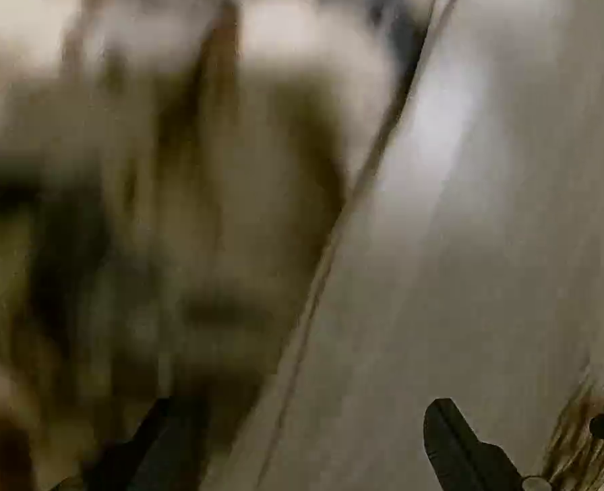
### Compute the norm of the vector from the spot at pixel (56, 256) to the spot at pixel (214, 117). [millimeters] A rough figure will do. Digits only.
56

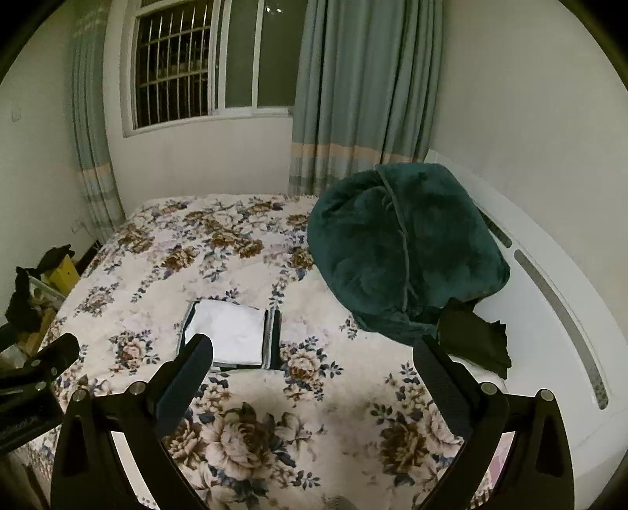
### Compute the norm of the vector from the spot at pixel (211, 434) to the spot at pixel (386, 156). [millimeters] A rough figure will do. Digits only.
1515

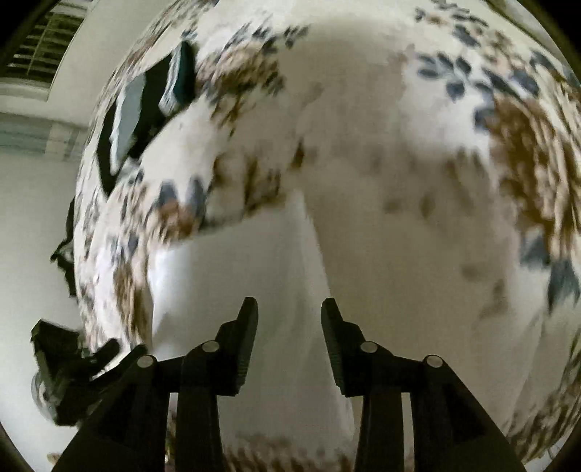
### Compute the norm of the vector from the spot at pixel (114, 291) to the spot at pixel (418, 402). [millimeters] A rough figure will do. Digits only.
493

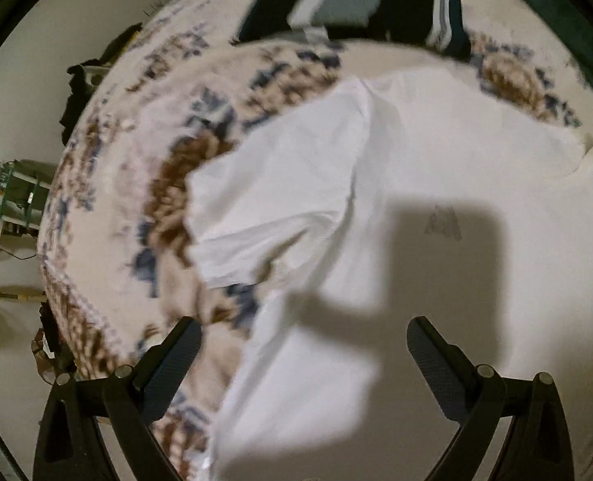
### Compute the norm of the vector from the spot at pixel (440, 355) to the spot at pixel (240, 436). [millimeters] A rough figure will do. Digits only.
187

